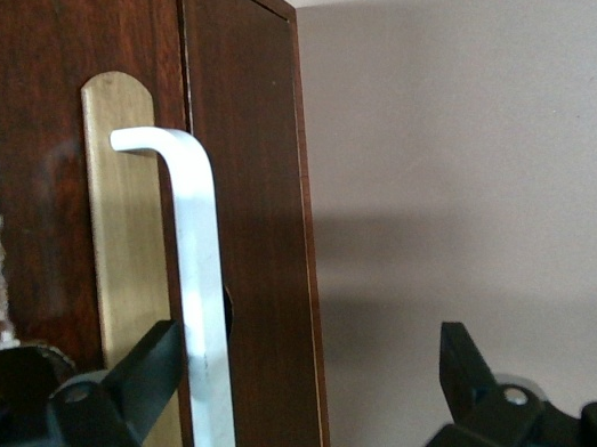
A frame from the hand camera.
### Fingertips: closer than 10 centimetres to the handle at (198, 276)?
yes

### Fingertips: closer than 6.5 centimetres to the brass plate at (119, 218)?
no

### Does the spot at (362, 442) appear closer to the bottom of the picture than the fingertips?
yes

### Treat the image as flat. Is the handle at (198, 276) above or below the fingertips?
above

